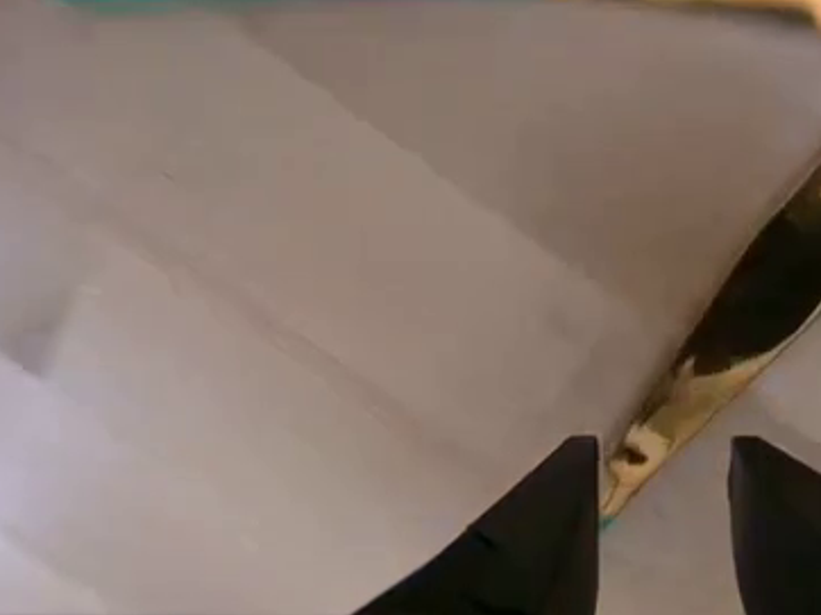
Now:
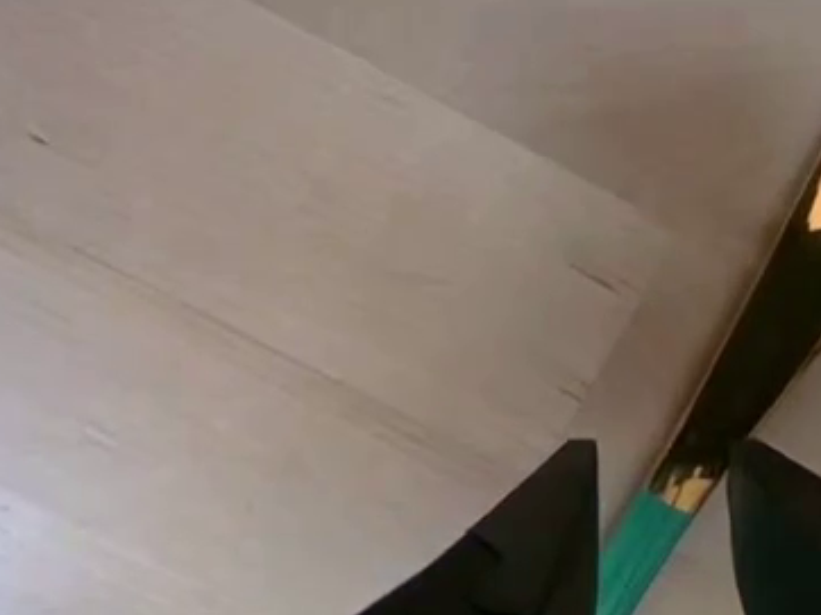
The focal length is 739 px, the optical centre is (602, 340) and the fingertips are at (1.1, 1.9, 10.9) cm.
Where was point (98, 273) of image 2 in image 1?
[192, 274]
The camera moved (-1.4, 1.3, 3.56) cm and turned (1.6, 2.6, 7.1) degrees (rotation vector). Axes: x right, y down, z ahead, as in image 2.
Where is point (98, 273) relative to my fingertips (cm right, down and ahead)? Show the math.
Same point in image 1: (192, 274)
Lens distortion: small
Corrected for the turn = (192, 274) rotated by (-1.6, -2.6, -7.1) degrees = (144, 348)
Disparity in y = 348 - 273 = 75 px
Pixels from centre = 348 - 340 = 8 px
Depth = (focal length · move down - pixels from centre · move ahead) / disparity = (739 · 1.3 - 8 · 3.56) / 75 = (960.7 - 28.48) / 75 = 932.22 / 75 = 12.4 cm
Right of the camera = (x - centre x) · depth / focal length = (98 - 602) · 12.4 / 739 = -8.5 cm
Down from the camera = (y - centre y) · depth / focal length = (273 - 340) · 12.4 / 739 = -1.1 cm
Offset = (right, down, depth) - fingertips = (-8.5, -1.1, 12.4) - (1.1, 1.9, 10.9) = (-9.6, -3.0, 1.5) cm
If I closed now, would that point be between the fingertips? no
